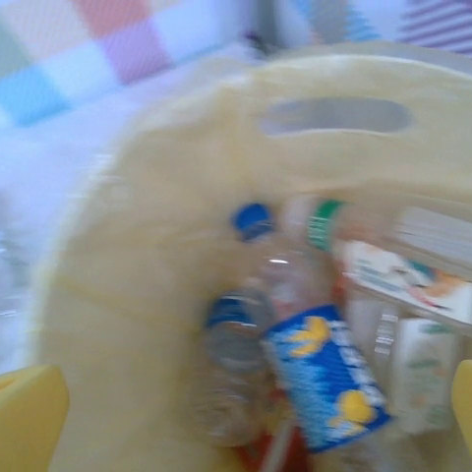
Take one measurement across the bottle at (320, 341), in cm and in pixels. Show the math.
Physical size ~ 5.3 cm
Endpoints: (271, 363), (347, 330)
Size in pixels = sqrt((347 - 271)**2 + (363 - 330)**2) = 83 px
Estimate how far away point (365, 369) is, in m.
0.234
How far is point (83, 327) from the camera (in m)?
0.186
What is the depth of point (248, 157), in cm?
24.9
